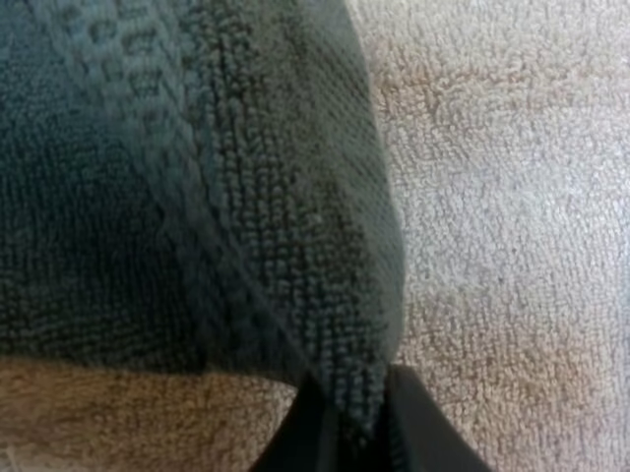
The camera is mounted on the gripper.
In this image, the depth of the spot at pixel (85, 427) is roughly 0.143 m.
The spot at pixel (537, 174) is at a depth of 0.171 m.
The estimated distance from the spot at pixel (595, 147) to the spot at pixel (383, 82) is 0.067 m.
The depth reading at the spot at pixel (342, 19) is 0.150 m.
